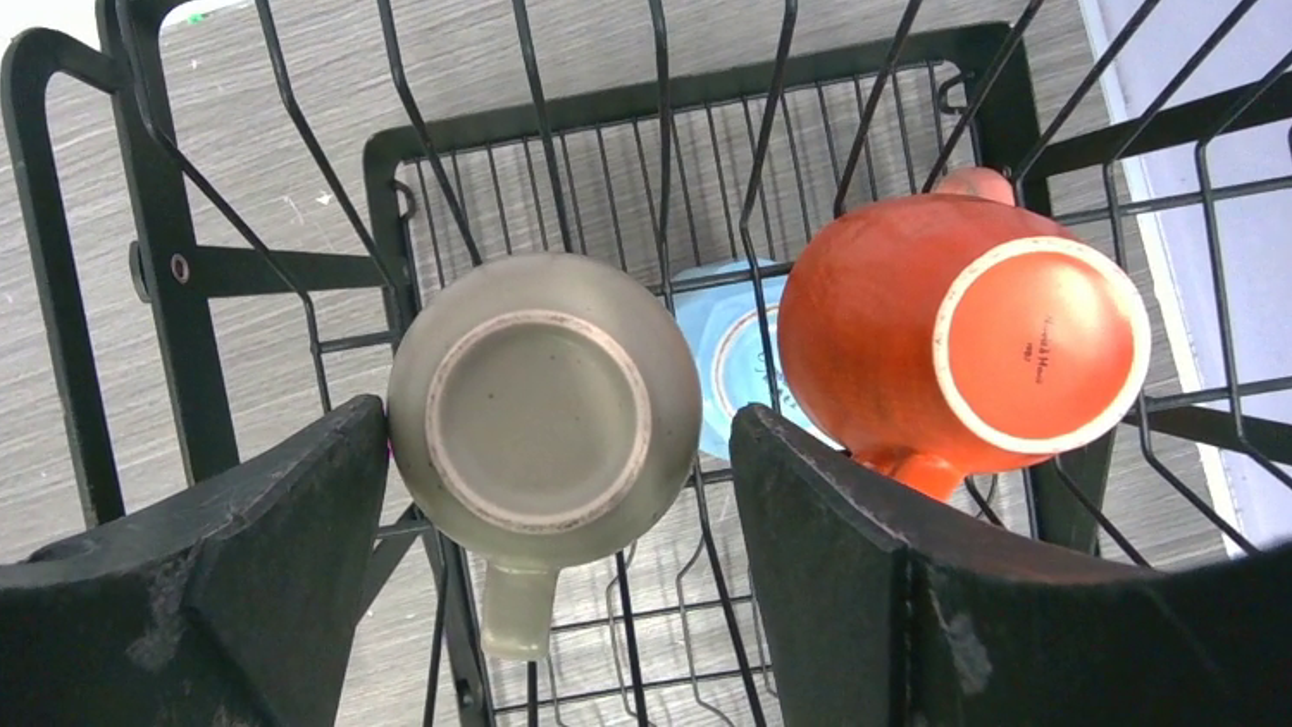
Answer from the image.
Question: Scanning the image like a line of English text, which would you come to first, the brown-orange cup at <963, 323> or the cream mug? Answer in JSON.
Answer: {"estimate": "the cream mug"}

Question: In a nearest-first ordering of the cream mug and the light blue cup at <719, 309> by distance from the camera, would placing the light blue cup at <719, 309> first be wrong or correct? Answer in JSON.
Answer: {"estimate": "wrong"}

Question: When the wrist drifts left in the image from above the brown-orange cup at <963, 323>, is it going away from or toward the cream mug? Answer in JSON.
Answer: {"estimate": "toward"}

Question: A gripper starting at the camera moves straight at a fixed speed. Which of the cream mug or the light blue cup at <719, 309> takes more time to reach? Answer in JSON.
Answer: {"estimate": "the light blue cup"}

